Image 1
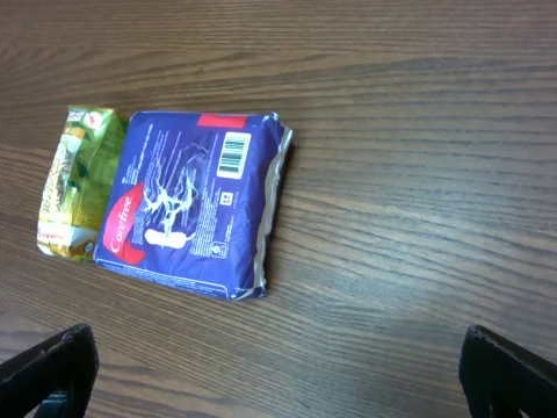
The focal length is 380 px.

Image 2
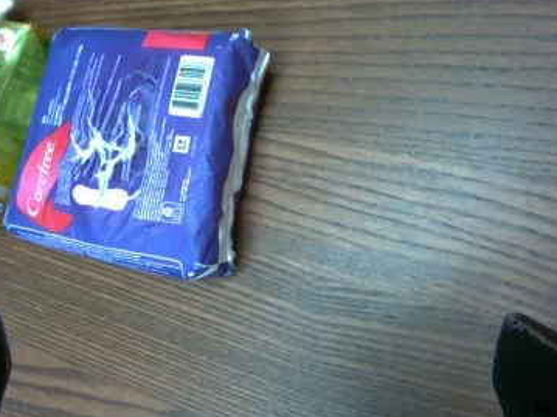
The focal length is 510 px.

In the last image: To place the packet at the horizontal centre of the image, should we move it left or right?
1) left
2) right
2
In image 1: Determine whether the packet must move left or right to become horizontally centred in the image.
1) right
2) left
1
